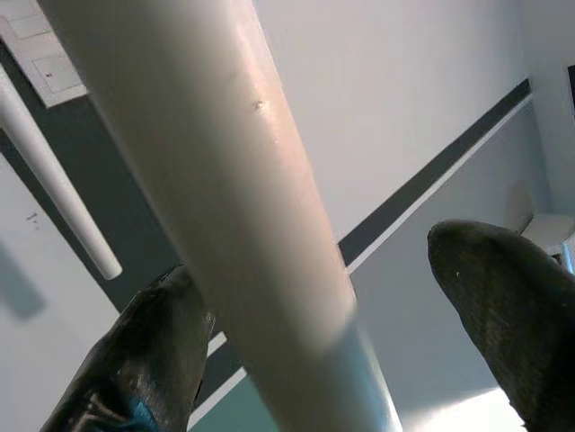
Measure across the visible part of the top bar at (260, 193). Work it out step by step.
True size ≈ 3.1 cm
Opposite edges: (172, 242), (310, 166)
Size in the image = √((310 - 172)² + (242 - 166)²) = 158 px
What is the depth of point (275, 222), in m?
0.067
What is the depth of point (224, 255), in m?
0.068
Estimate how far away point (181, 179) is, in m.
0.062
